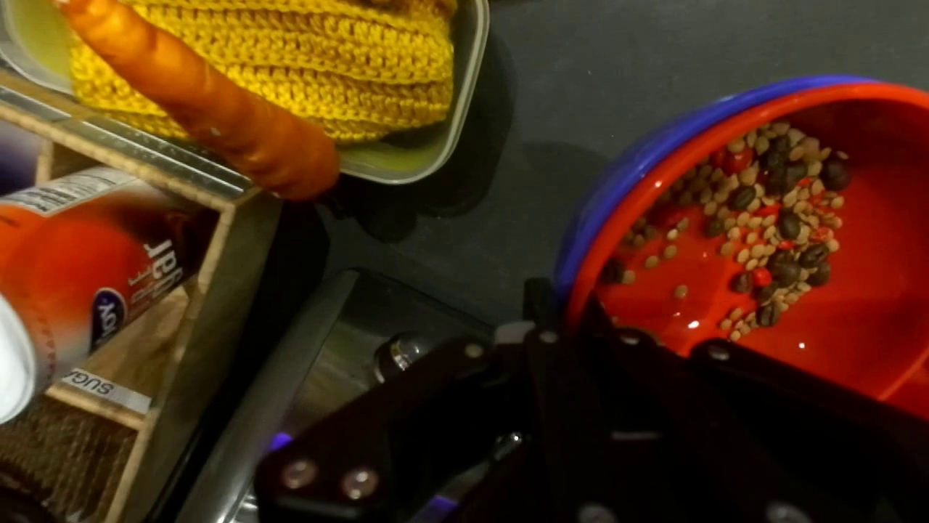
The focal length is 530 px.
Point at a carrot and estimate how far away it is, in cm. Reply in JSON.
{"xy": [239, 131], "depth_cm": 19.5}
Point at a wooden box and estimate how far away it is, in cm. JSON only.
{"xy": [211, 268], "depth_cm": 27.5}
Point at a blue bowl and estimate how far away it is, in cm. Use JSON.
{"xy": [623, 166], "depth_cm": 14.0}
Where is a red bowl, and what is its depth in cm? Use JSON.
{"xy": [864, 290], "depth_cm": 18.5}
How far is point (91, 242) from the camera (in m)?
0.224
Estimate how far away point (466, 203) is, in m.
0.348
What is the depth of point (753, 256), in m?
0.193
